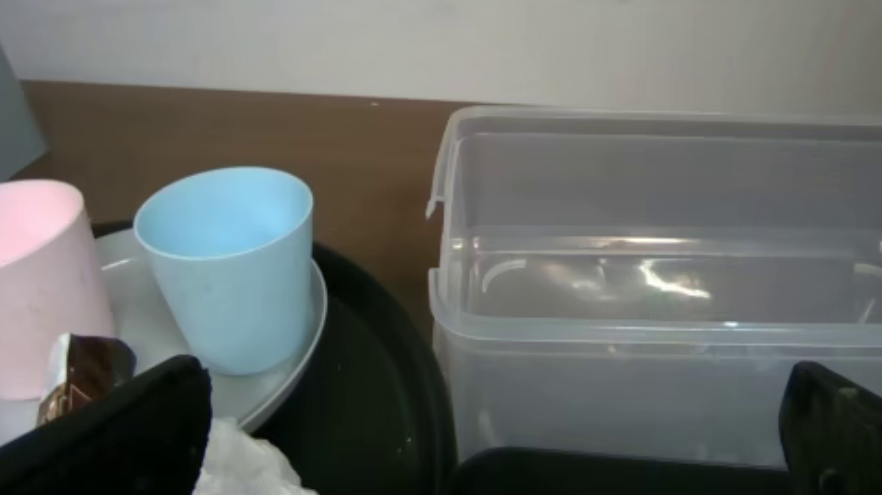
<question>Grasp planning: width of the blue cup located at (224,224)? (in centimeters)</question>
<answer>6.4</answer>
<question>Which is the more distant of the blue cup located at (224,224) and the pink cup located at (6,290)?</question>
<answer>blue cup</answer>
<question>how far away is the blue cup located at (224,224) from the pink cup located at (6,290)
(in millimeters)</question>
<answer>89</answer>
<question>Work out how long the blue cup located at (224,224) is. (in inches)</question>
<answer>3.9</answer>
